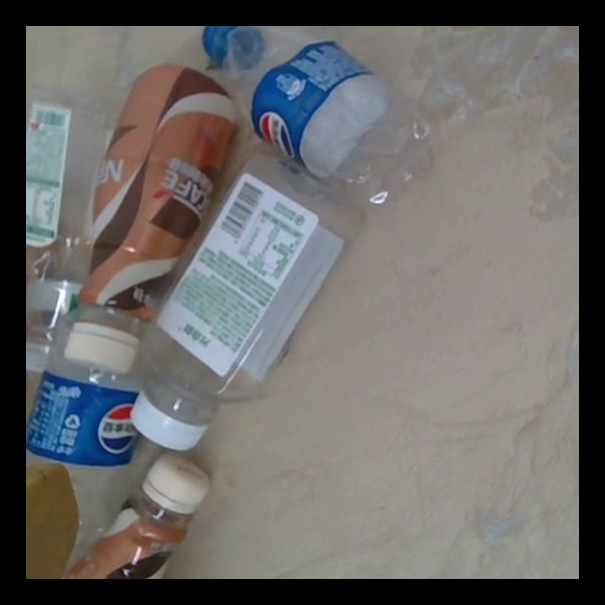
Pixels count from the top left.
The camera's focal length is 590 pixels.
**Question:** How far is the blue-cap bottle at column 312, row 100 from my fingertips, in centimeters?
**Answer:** 23.1cm

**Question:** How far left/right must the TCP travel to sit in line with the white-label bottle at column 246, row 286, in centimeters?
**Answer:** Left by 6.0cm

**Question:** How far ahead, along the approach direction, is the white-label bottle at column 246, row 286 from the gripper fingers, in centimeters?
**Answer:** 19.2cm

